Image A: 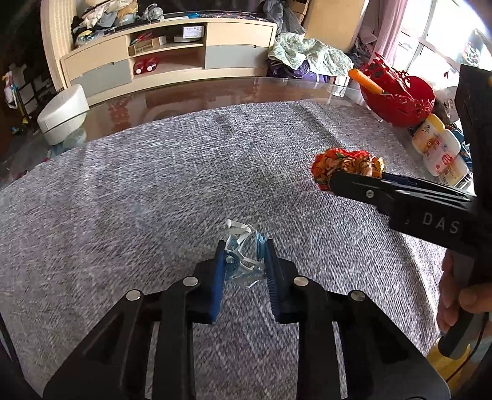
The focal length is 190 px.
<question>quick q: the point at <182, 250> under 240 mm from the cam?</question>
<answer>yes</answer>
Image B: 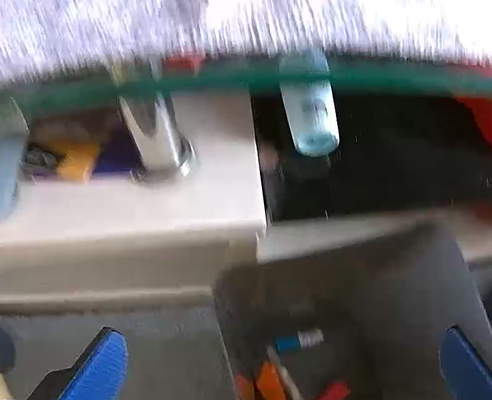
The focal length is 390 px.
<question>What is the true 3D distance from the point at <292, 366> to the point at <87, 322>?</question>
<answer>331 mm</answer>
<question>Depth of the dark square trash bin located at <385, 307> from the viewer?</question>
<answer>250 mm</answer>
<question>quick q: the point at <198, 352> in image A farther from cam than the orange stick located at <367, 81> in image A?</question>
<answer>no</answer>
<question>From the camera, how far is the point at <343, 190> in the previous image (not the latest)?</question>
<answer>127 mm</answer>
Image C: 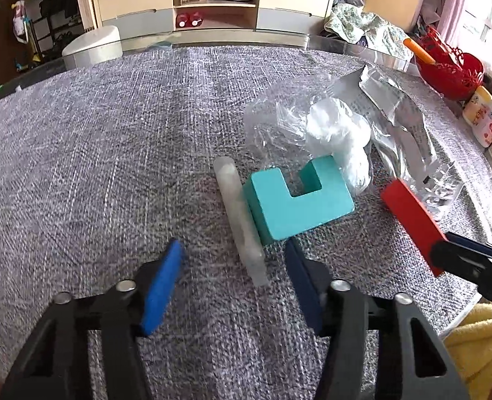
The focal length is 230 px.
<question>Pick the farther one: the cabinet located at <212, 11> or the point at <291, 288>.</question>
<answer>the cabinet located at <212, 11></answer>
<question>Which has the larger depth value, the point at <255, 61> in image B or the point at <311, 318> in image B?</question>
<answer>the point at <311, 318> in image B</answer>
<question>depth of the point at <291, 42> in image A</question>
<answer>1046 mm</answer>
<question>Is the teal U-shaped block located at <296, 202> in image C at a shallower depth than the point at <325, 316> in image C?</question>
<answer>no</answer>
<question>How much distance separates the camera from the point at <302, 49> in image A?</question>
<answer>1073 mm</answer>
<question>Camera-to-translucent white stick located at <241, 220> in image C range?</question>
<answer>131 mm</answer>
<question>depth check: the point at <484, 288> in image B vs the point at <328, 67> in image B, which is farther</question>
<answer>the point at <484, 288> in image B</answer>
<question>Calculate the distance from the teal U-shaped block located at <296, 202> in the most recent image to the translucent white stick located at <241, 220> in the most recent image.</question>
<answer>34 mm</answer>
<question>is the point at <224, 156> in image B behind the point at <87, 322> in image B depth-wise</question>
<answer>no</answer>
